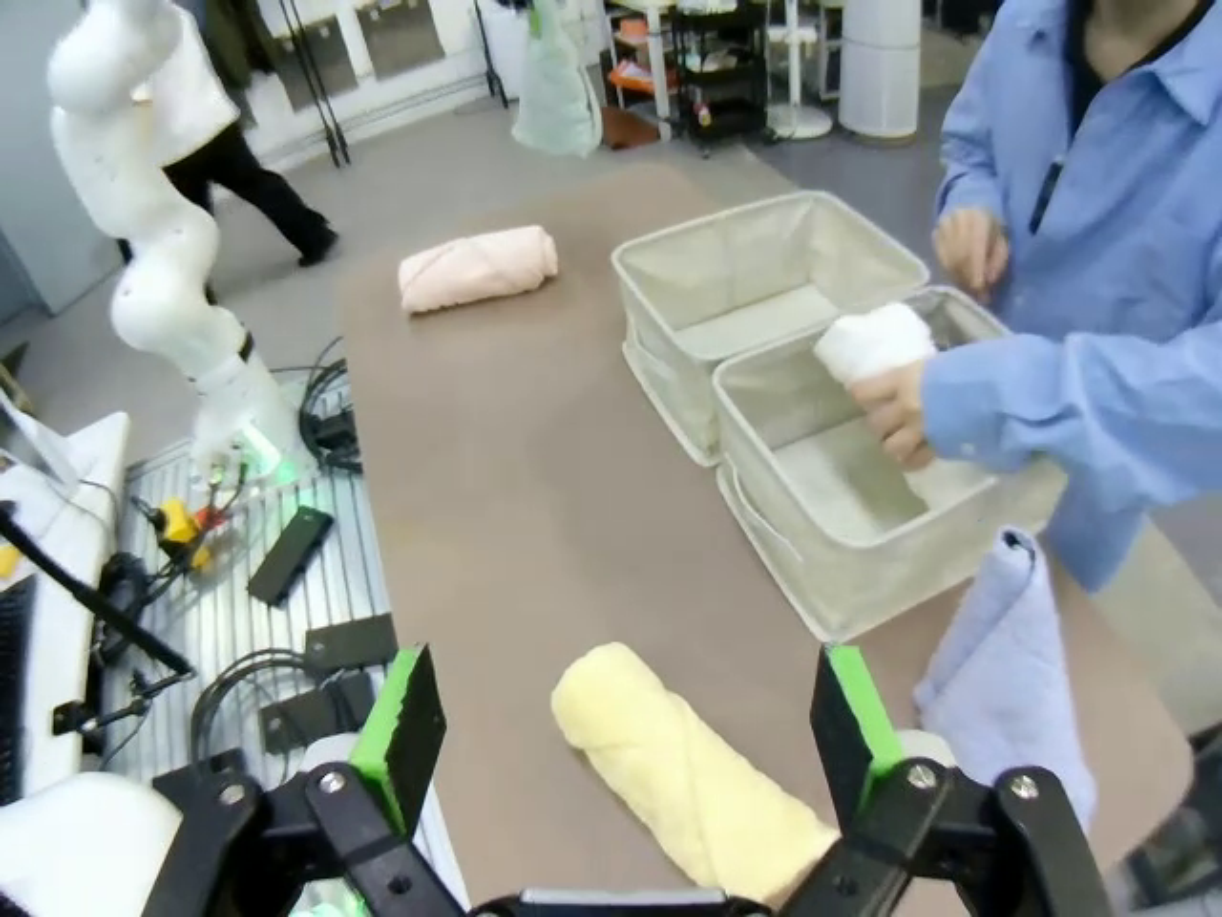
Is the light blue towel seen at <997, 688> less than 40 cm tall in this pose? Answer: Yep
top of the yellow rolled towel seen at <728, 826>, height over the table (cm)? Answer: The top of the yellow rolled towel seen at <728, 826> is 8.0 cm above the table.
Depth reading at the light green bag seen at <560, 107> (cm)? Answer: Along the camera's viewing axis, the light green bag seen at <560, 107> is 66.7 cm out.
